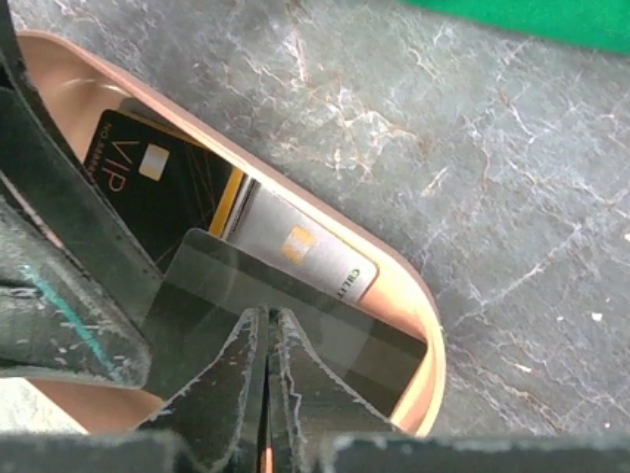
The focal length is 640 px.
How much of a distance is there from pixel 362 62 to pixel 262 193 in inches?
2.19

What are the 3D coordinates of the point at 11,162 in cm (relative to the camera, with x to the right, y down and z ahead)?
(-7.7, -1.9, 15.7)

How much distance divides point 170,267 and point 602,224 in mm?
137

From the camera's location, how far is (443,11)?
201 millimetres

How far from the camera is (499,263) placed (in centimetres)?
20.9

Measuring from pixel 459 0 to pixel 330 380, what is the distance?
0.465 ft

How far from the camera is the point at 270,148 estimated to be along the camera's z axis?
22.5 centimetres

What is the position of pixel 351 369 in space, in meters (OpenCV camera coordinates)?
(0.011, 0.043, 0.205)

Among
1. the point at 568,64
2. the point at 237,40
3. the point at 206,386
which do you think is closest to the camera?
the point at 206,386

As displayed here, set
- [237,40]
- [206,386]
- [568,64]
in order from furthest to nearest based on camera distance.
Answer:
[237,40] > [568,64] > [206,386]

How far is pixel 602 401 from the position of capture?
0.202 metres

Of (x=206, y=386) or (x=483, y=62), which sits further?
(x=483, y=62)

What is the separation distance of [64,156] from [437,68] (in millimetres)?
121

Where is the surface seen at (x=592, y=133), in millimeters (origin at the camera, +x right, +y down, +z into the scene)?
(85, -32, 202)

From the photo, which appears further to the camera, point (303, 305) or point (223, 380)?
point (303, 305)

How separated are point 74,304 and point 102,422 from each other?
70mm

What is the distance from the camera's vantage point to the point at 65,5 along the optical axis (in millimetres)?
243

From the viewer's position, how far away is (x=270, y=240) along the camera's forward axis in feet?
0.712

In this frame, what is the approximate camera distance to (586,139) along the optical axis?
203 millimetres

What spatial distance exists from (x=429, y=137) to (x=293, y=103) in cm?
4.8

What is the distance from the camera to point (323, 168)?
221mm

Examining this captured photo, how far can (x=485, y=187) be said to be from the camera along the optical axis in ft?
0.687

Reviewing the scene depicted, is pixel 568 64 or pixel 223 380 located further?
pixel 568 64
